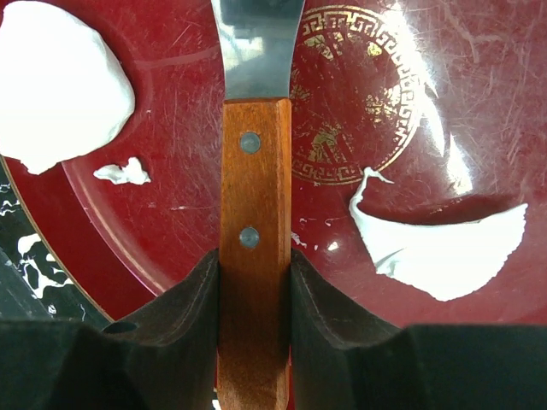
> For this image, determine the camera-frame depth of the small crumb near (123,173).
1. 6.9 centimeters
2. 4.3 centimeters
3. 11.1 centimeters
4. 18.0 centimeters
4.
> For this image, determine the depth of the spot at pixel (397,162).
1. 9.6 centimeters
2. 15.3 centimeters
2.
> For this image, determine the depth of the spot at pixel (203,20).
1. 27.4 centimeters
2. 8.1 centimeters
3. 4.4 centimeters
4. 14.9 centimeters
4.
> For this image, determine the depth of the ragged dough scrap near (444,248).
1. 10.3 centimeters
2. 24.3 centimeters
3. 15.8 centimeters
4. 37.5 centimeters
3.
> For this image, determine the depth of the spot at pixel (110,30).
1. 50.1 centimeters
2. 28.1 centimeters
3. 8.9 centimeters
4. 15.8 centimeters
4.
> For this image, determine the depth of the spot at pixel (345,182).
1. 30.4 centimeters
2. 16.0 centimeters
2.
